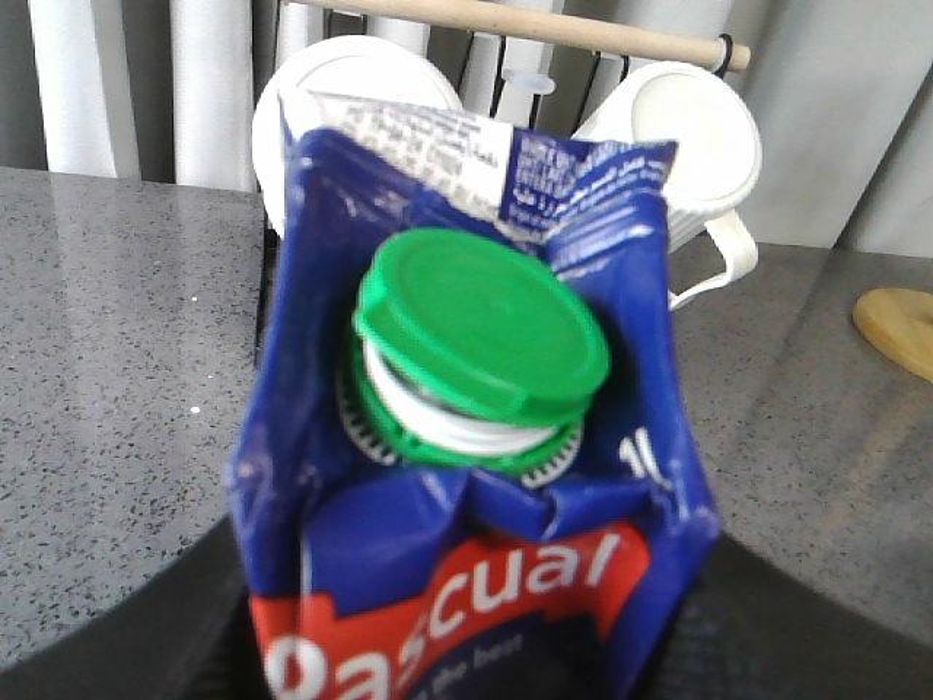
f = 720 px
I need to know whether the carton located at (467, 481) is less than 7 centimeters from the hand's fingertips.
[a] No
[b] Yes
b
